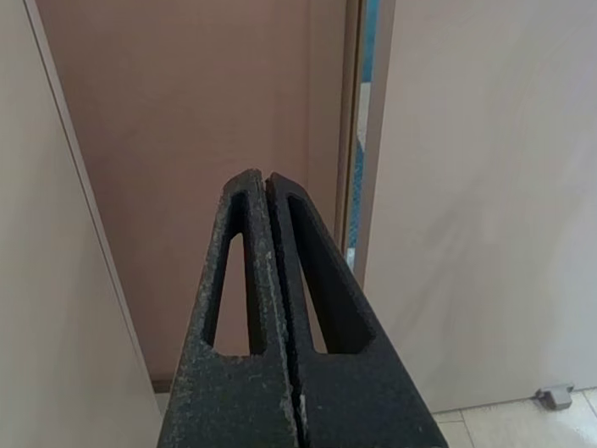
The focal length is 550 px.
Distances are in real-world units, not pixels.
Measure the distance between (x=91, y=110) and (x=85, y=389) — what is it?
30.4 centimetres

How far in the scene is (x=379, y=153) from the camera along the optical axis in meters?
0.567

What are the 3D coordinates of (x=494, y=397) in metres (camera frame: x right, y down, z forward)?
(0.307, 0.277, 0.937)

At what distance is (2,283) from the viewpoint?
14.26 inches

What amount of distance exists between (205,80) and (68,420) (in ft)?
1.222

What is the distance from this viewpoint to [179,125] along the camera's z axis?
24.68 inches

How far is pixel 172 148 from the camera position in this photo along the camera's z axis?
647 mm

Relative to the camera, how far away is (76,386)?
0.505 metres

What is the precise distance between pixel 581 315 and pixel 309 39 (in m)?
0.543

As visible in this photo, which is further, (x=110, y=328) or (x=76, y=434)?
(x=110, y=328)

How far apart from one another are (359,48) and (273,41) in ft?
0.330

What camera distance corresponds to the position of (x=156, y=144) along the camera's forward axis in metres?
0.639

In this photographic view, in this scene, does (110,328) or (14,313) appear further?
(110,328)

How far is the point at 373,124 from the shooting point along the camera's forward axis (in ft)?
1.786

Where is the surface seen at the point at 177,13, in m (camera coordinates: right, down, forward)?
(-0.123, -0.214, 0.541)

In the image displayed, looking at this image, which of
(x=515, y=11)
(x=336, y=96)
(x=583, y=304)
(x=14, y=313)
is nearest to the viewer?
(x=14, y=313)

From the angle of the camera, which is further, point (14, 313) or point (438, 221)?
point (438, 221)

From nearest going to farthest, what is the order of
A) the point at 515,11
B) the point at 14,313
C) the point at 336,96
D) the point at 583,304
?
the point at 14,313 → the point at 515,11 → the point at 336,96 → the point at 583,304

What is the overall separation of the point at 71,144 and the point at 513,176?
0.467 metres

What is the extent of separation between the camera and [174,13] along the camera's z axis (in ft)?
1.773

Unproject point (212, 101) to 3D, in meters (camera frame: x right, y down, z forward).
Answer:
(-0.099, -0.140, 0.614)

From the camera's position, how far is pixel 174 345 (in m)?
0.906

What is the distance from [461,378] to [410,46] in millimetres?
574
